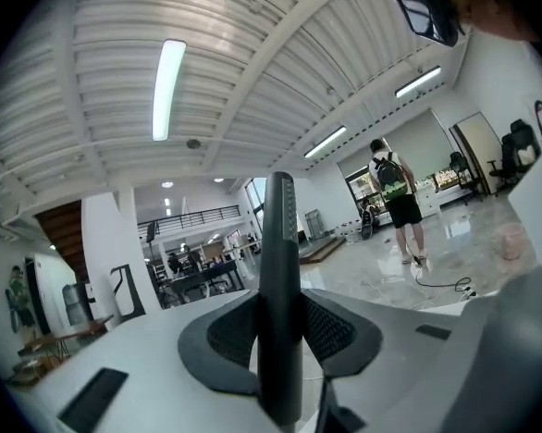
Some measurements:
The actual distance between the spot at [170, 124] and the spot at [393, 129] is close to 5.37 m.
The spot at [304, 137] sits 3.01 m from the camera.
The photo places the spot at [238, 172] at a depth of 3.33 m.
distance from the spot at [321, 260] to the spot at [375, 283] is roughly 1.91 m
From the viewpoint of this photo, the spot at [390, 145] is 3.12 m away.
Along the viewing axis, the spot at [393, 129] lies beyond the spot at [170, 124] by 1.32 m.
